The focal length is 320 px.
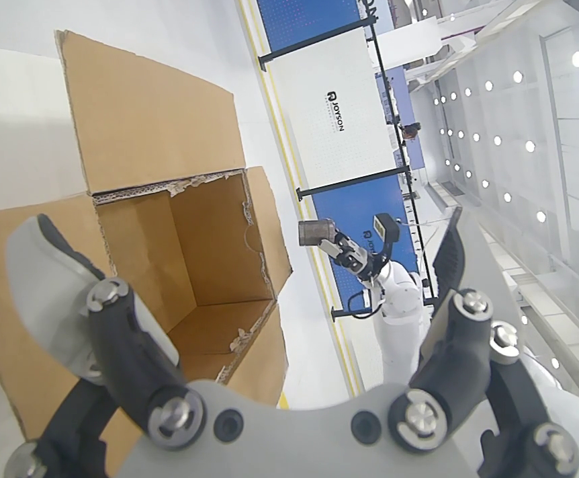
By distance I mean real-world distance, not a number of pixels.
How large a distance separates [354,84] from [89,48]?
9.686ft

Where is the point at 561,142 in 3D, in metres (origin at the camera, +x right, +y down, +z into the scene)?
(4.417, -1.532, 4.772)

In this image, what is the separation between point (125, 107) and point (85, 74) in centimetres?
4.1

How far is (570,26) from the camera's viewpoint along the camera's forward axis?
12.938 ft

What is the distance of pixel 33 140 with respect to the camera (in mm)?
349

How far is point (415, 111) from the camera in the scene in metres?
6.775

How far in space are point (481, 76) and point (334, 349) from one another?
20.553 ft

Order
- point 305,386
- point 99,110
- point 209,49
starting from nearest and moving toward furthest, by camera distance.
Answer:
point 99,110, point 209,49, point 305,386

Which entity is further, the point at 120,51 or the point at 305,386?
the point at 305,386

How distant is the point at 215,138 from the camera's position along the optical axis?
413 mm

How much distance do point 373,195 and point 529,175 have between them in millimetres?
4567

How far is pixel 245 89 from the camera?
2537 millimetres

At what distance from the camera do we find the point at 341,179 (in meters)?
3.164

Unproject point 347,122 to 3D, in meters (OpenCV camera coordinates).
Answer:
(0.549, -1.101, 2.931)

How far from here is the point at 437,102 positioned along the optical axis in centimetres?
659.5

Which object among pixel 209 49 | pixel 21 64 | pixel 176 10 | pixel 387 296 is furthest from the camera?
pixel 209 49

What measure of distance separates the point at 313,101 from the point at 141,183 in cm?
297.5

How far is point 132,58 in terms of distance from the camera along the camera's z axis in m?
0.266

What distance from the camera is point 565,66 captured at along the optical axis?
13.961 ft

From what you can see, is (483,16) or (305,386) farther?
(483,16)

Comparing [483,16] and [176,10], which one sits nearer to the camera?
[176,10]

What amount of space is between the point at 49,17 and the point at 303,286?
2555mm

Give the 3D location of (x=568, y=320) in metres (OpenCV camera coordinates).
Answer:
(4.627, 1.373, 5.175)
